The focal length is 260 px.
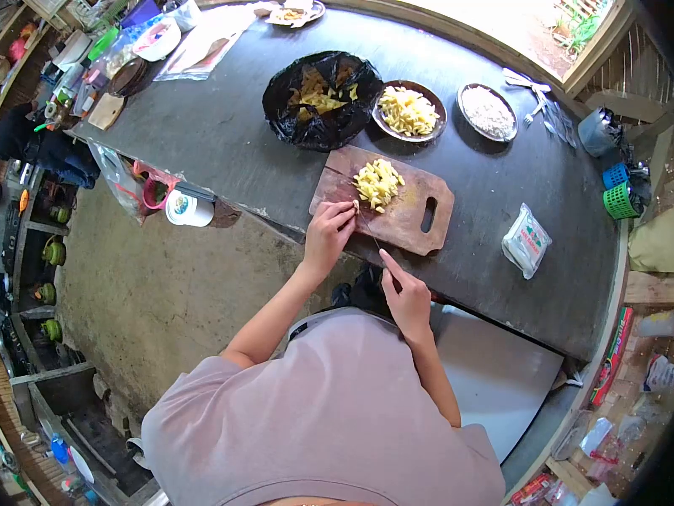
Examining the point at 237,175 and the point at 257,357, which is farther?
the point at 237,175

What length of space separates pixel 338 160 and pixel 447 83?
0.412m

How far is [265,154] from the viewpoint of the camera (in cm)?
55.6

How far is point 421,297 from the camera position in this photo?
436mm

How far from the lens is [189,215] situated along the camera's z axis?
1.321 m

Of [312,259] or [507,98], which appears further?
[507,98]

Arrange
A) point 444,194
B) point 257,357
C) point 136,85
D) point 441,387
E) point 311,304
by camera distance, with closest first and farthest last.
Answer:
point 441,387
point 257,357
point 444,194
point 136,85
point 311,304

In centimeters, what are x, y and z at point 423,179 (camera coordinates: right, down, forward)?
(19.2, -15.9, 53.1)

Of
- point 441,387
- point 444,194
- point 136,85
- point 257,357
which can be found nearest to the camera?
point 441,387

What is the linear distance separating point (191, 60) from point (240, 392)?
3.130 ft

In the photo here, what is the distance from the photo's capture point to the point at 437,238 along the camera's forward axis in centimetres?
51.9

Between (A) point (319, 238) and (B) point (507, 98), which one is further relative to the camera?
(B) point (507, 98)

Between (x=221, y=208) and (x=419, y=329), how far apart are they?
1436mm

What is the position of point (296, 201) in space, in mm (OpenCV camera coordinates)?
(-88, -112, 557)

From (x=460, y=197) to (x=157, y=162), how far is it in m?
0.812

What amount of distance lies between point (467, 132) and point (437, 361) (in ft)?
1.717

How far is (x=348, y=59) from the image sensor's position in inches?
16.96

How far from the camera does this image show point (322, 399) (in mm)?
253

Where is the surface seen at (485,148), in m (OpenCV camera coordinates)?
(0.380, -0.255, 0.533)

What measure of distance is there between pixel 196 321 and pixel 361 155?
1.534 meters

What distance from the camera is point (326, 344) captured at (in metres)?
0.389

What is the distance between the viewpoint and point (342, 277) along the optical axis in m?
1.409

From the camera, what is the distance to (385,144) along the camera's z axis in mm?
556
